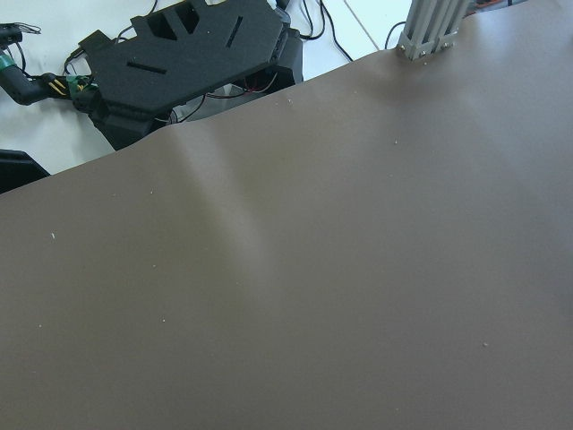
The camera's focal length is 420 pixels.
- Next, the distance between the surface at (250, 324) and the surface at (235, 58). (Unit: m) Tell me briefly.
- About 0.320 m, straight-line.
- So how far away from us is the surface at (306, 327) in this picture in m? Tell me briefly.
- Approximately 0.411 m.
- Please determine how far apart the surface at (351, 237) and the surface at (295, 87) are. (Unit: m) Tell me briefly.
- Close to 0.206 m.
- Guess how far the surface at (295, 87) is from the lens. (Unit: m) Tell me briefly.
- Looks like 0.519 m.
- Need depth of the surface at (401, 50) from the camera. (Unit: m) Answer in a sentence.
- It's 0.534 m away.
- If I'm looking through this camera, how far away is the surface at (389, 332) in m? Tell me briefly.
- 0.408 m from the camera.
- Could you estimate how far the surface at (250, 324) is from the camera in m? Answer in a sentence.
- I'd say 0.413 m.
